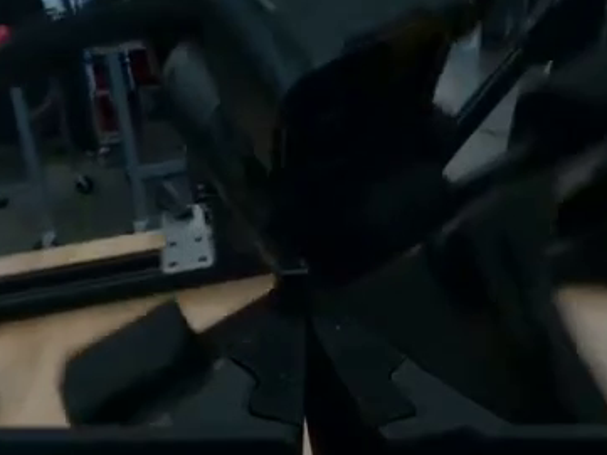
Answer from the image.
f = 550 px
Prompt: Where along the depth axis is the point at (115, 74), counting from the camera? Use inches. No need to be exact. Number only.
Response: 93

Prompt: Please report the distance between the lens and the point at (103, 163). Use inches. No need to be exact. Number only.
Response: 138

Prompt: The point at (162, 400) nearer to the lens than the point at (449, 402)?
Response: nope

